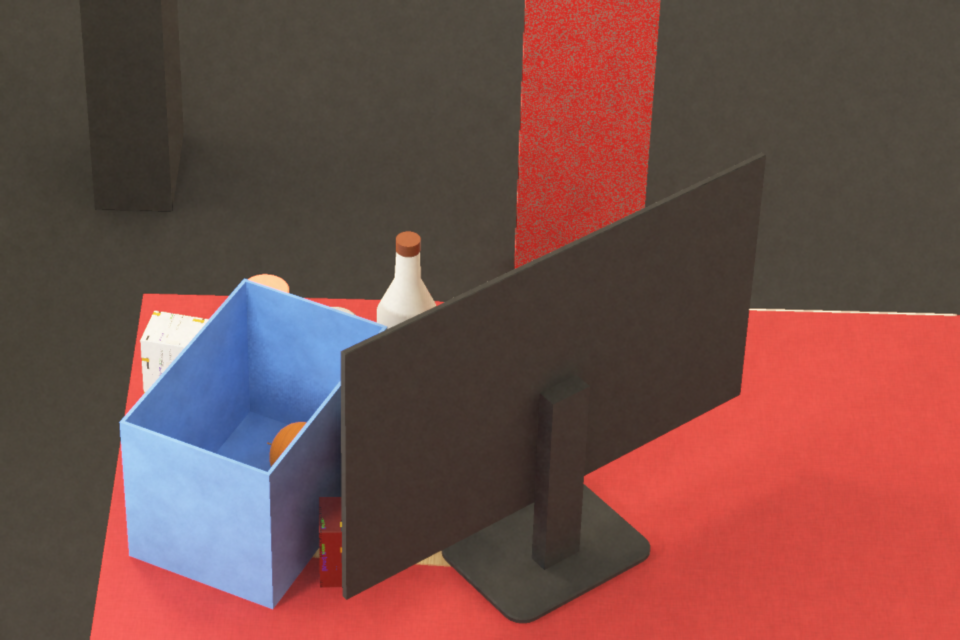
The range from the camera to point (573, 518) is 3.63 meters.
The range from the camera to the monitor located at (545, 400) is 3.48 meters.
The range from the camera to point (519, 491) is 3.57 meters.
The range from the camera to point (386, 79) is 5.94 meters.
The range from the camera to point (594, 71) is 5.15 meters.
